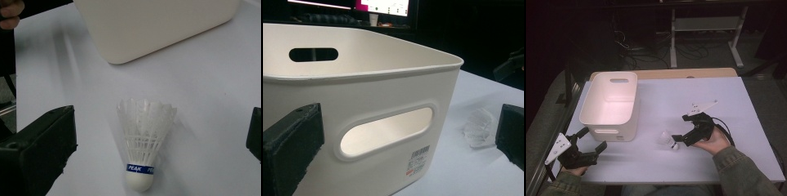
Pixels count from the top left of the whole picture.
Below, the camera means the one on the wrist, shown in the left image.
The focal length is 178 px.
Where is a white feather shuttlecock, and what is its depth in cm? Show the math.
Position in the image: (144, 139)
Endpoints: (126, 170), (150, 101)
Size in the image = √((150 - 126)² + (170 - 101)²) = 73 px
Physical size ≈ 6.7 cm
Depth = focal length × physical size / size in the image = 178 × 6.7 / 73 = 16.3 cm
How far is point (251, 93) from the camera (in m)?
0.213
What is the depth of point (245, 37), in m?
0.272
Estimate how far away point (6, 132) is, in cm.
48.3
